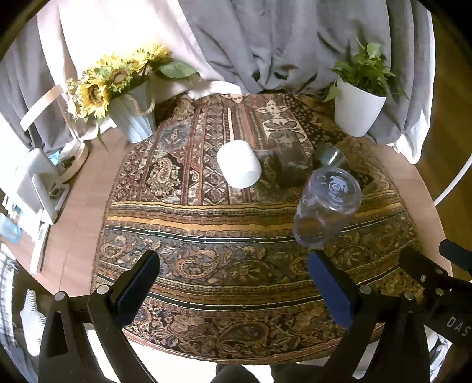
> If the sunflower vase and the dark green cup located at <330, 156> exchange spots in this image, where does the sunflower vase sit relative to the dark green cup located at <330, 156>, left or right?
right
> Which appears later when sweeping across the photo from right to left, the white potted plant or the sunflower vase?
the sunflower vase
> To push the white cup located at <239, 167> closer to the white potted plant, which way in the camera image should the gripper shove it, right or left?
right
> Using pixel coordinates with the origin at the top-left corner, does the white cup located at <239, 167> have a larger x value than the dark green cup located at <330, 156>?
no
